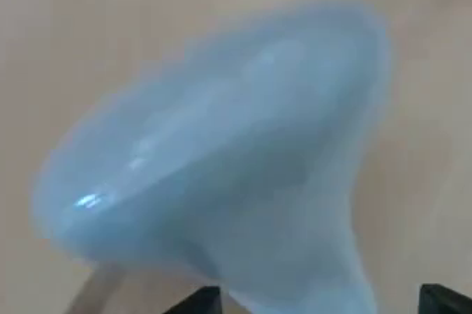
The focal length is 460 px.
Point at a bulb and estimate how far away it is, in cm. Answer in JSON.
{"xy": [197, 179], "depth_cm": 14.8}
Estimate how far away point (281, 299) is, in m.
0.154
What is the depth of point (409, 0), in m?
0.170
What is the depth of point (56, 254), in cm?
14.5
